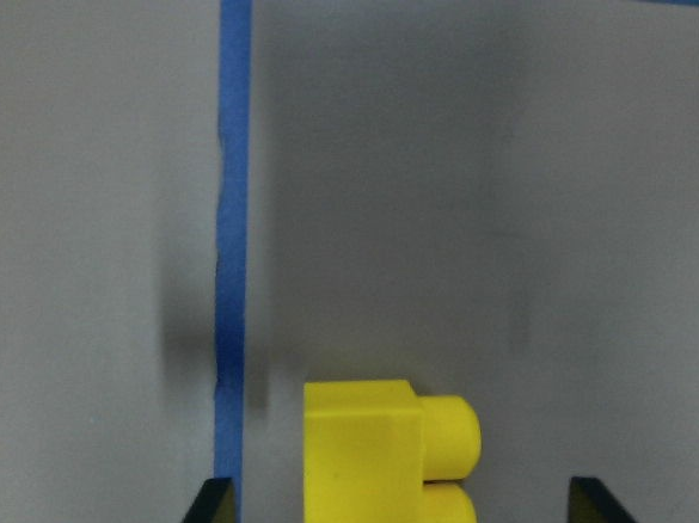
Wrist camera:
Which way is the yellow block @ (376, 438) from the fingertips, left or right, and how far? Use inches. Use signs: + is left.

0.3

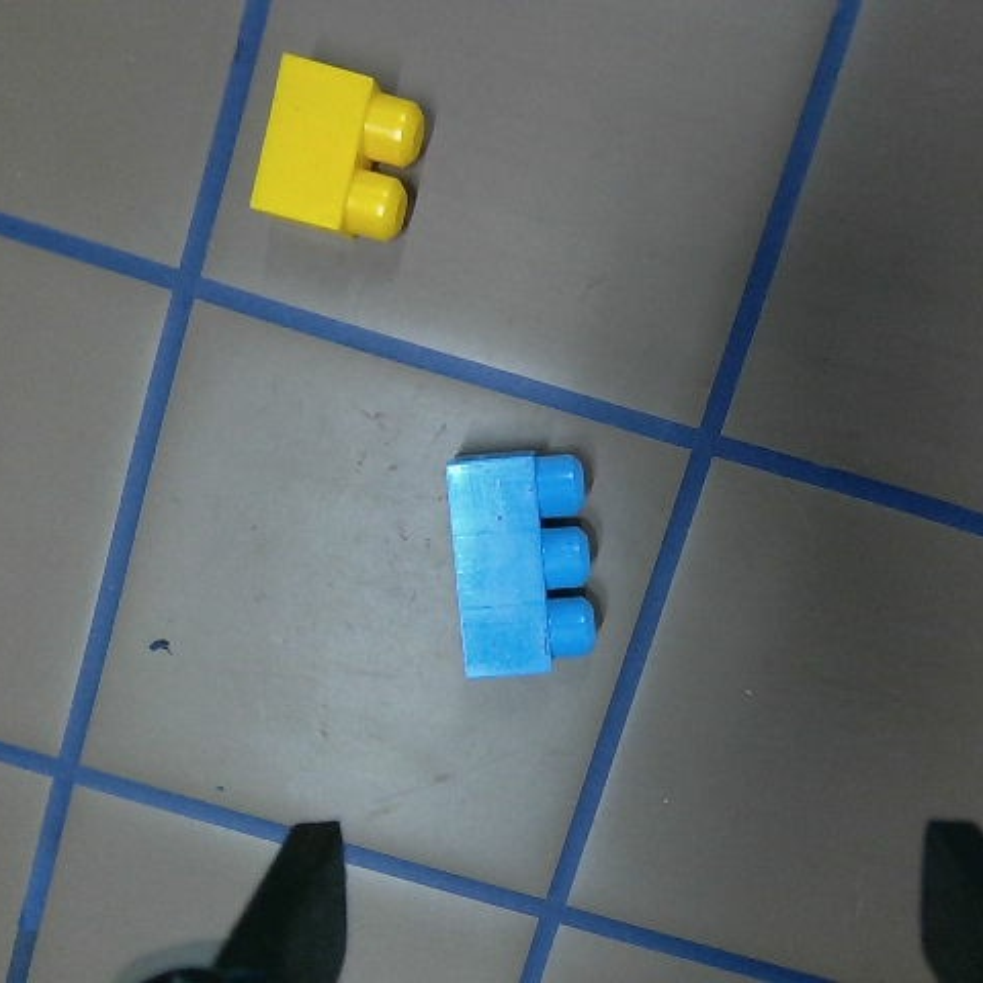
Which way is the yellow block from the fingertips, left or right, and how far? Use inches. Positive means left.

4.2

